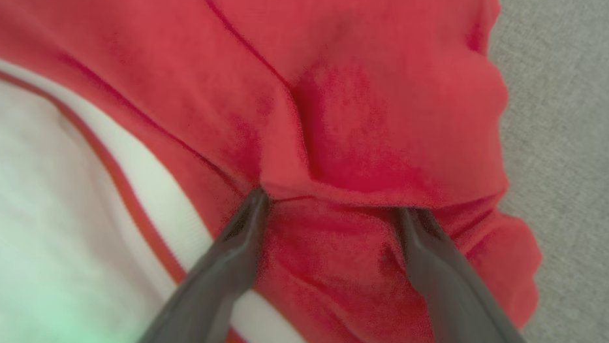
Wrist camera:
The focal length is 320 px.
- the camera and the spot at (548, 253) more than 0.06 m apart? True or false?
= true
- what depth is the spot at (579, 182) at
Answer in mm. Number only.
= 99
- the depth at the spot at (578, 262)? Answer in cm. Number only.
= 9.4
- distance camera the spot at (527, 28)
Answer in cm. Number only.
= 11.0
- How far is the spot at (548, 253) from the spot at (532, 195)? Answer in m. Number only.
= 0.019
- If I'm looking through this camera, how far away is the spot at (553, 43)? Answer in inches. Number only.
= 4.3
